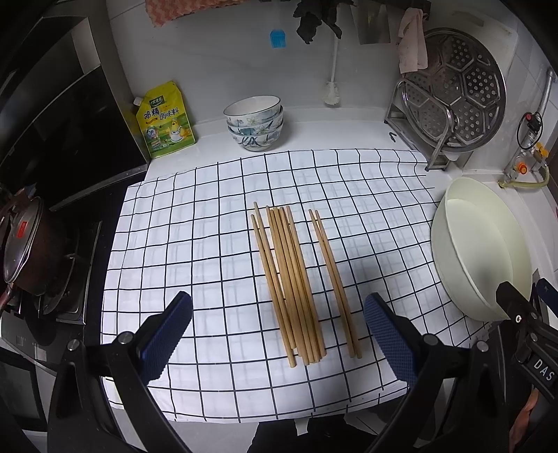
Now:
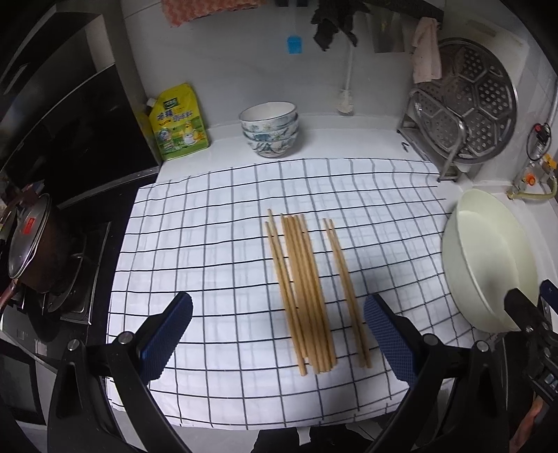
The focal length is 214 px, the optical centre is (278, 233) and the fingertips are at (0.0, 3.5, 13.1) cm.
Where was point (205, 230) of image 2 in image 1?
[193, 225]
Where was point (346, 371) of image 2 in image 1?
[336, 362]
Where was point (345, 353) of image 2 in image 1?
[334, 343]
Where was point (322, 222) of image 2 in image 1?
[308, 213]
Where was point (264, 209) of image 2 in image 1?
[250, 203]
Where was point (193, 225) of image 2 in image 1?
[180, 220]
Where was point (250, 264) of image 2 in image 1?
[237, 257]
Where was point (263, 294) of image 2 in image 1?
[250, 286]
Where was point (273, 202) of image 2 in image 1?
[259, 195]
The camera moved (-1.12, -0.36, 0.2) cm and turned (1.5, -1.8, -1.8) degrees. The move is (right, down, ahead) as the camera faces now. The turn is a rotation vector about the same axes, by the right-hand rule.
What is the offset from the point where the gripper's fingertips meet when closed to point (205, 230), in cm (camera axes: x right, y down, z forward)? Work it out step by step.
In image 1: (193, 225)
Lens distortion: small
Without the rotation = (193, 225) rotated by (-1.5, 1.8, 1.8) degrees = (201, 228)
Disparity in x = 201 - 205 = -4 px, too small to triangulate
Depth by eye: about 34.5 cm
Right of the camera: about -12.2 cm
Down from the camera: about -0.6 cm
Offset = (right, down, depth) - fingertips = (-12.2, -0.6, 34.5) - (0.0, 3.5, 13.1) = (-12.2, -4.1, 21.4) cm
If I closed now, would that point be between the fingertips? no
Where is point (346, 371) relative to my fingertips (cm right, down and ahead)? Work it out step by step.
In image 1: (336, 362)
Lens distortion: too large to triangulate
Depth by eye: about 22.0 cm
Right of the camera: about 8.6 cm
Down from the camera: about 17.5 cm
Offset = (right, down, depth) - fingertips = (8.6, 17.5, 22.0) - (0.0, 3.5, 13.1) = (8.6, 14.0, 8.9) cm
If I closed now, would that point be between the fingertips? no
